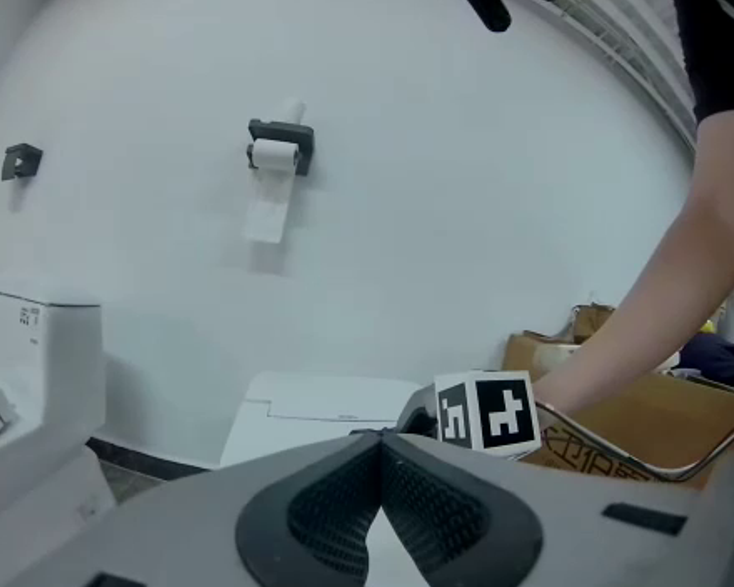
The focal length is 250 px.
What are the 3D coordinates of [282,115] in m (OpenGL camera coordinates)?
(-0.221, 0.465, -0.576)

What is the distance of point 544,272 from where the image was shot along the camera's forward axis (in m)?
0.784

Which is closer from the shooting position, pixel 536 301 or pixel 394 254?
pixel 394 254

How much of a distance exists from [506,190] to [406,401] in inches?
28.83

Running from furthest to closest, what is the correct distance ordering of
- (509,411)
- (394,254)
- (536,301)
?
(536,301), (394,254), (509,411)

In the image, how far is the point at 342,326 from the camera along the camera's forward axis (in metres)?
0.683

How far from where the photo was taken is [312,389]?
19.06 inches

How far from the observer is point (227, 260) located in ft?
2.069

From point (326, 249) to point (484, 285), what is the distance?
494 millimetres

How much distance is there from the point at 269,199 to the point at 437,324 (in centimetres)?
57.6

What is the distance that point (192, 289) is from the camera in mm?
618

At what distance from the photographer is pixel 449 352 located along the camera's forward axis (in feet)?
2.413

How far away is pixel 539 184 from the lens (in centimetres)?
76.8

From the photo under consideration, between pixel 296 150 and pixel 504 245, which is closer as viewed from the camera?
pixel 296 150

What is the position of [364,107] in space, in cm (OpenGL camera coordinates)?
(-1.3, 55.6, -66.7)

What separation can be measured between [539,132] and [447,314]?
31.63 inches

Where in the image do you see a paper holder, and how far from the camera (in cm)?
(277, 149), 54.6 cm

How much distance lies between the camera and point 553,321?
801 mm
